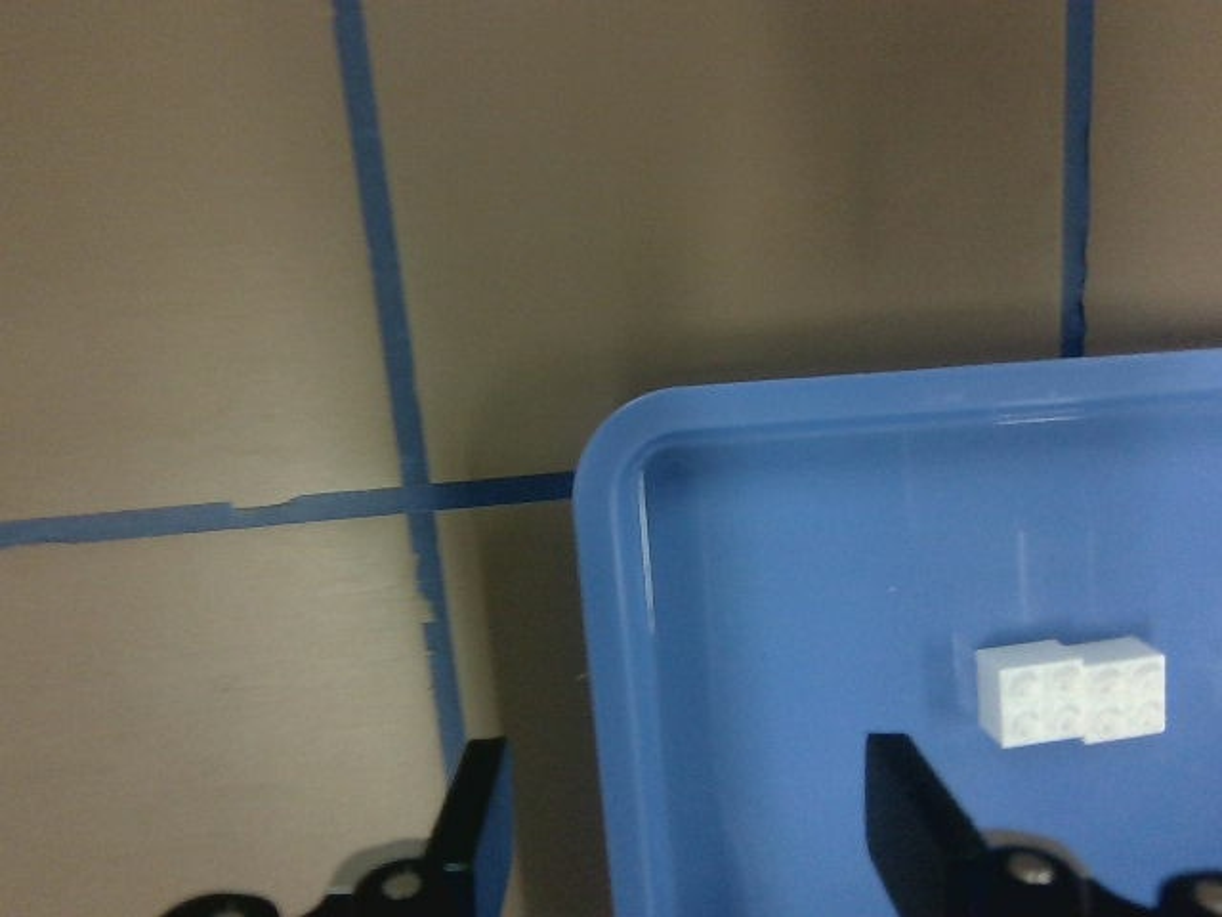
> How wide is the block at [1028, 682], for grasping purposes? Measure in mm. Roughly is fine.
Approx. 36 millimetres.
